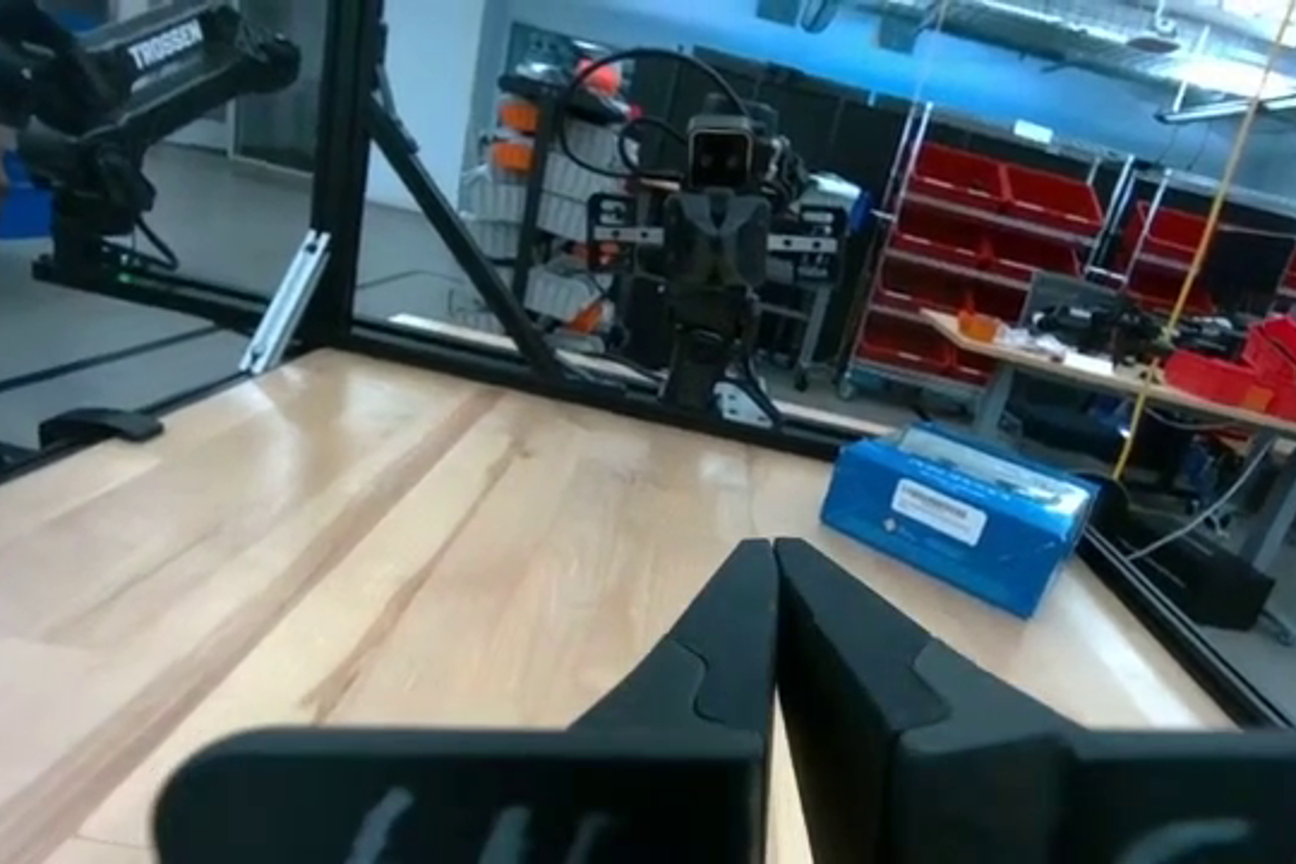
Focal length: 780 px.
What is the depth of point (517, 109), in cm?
242.9
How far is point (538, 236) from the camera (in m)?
2.545
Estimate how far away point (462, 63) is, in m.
4.402
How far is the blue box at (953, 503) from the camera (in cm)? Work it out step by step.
Actual span ≈ 16.5 cm
Edges: (843, 453), (1066, 555)
Apparent span = sqrt((1066 - 843)^2 + (555 - 453)^2) = 245 px
Distance from the camera = focal length * actual span / apparent span = 780 * 16.5 / 245 = 52.5 cm
